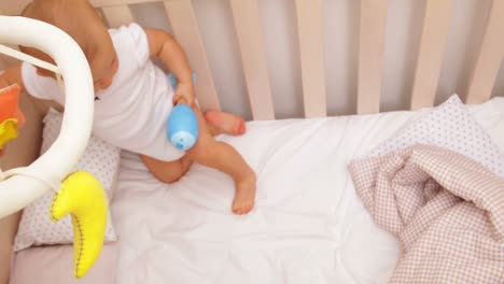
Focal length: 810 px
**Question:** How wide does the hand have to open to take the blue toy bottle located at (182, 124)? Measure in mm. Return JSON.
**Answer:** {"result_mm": 61}

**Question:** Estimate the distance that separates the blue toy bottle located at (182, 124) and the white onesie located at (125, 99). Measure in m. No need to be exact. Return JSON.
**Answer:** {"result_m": 0.12}

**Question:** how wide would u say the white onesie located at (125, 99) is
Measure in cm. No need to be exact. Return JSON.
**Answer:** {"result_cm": 20}

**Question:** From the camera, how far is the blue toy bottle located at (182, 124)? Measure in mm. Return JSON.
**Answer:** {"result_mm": 1619}

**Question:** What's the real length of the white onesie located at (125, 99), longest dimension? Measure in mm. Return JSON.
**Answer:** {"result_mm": 368}

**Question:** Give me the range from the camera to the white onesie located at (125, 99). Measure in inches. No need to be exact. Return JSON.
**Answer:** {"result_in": 64}

